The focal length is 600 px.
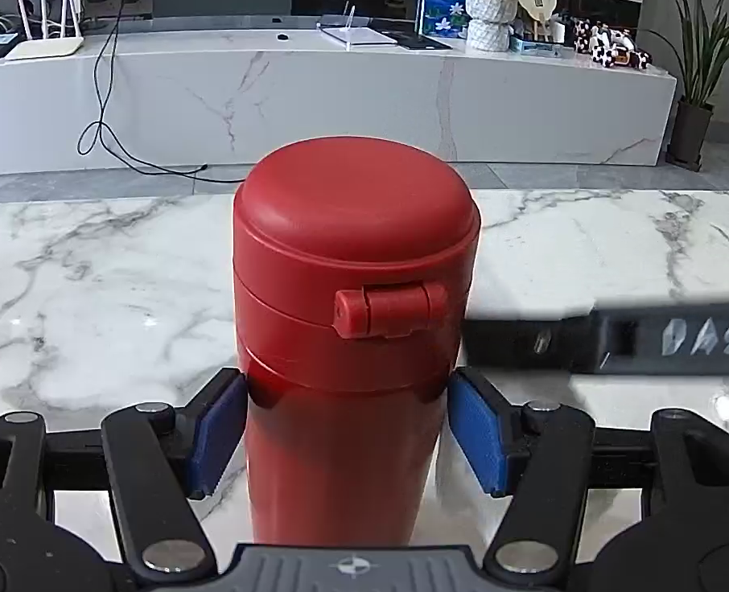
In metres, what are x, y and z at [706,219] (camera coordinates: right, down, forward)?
(0.364, -0.073, 0.561)

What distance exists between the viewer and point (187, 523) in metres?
0.072

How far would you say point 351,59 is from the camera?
141.6 centimetres

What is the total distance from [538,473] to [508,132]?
5.427ft

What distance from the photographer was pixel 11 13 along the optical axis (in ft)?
4.413

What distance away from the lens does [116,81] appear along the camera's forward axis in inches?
51.77

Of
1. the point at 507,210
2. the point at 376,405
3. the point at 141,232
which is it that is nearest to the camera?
the point at 376,405

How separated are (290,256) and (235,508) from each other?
0.190m

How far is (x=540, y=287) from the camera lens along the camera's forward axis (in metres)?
0.438

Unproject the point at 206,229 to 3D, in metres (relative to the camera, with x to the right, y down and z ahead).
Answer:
(-0.126, -0.052, 0.466)

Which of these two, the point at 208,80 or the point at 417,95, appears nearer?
the point at 208,80

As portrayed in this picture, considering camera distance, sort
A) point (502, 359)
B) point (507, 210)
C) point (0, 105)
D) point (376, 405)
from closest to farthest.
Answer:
point (376, 405) → point (502, 359) → point (507, 210) → point (0, 105)

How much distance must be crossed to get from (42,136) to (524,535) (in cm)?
158.4

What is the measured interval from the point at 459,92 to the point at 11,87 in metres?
1.175

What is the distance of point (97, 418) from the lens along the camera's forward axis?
0.981 ft

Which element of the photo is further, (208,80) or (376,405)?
(208,80)

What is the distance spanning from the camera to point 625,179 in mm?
1679

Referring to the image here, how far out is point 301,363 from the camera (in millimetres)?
130

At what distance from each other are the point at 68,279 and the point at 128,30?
52.62 inches

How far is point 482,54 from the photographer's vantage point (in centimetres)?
151.9

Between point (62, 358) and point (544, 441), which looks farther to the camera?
point (62, 358)

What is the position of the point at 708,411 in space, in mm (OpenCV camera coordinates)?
(218, 78, 334)

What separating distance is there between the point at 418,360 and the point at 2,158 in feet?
5.215
